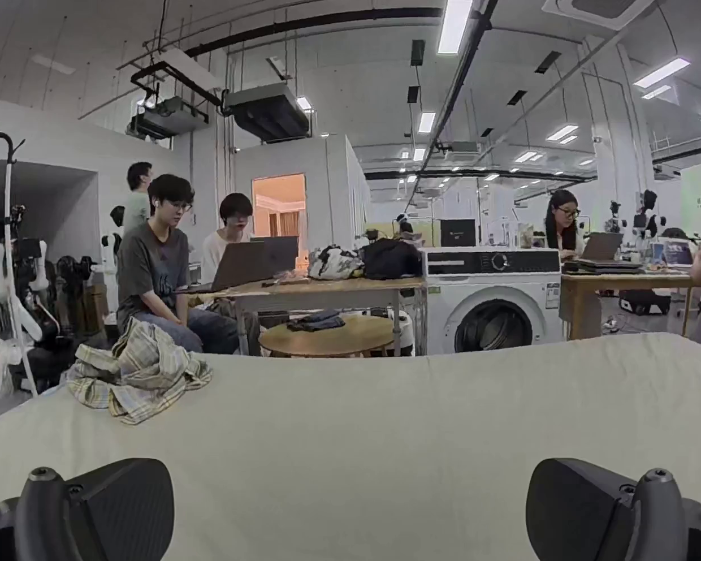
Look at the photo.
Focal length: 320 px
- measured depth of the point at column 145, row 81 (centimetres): 384
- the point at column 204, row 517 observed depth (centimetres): 28
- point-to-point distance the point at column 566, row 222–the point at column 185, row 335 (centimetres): 227
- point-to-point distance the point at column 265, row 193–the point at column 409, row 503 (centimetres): 668
